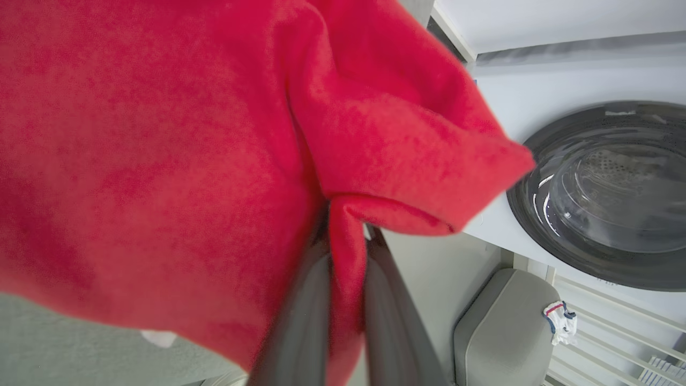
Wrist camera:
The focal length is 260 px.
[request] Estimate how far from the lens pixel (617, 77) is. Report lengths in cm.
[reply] 51.8 centimetres
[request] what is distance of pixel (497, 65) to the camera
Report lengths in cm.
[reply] 74.6 centimetres
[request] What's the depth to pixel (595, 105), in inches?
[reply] 22.5 inches
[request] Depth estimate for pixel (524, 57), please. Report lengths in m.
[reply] 0.700 metres
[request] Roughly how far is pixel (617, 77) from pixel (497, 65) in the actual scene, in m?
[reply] 0.289 metres
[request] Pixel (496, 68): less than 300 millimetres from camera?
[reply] nope
